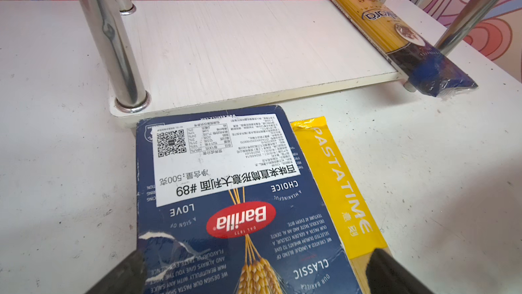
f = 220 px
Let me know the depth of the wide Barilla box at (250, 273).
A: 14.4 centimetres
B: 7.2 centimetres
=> A
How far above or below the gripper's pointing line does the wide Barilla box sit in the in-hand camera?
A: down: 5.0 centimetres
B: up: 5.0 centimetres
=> A
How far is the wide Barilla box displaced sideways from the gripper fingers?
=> Left: 0.3 centimetres.
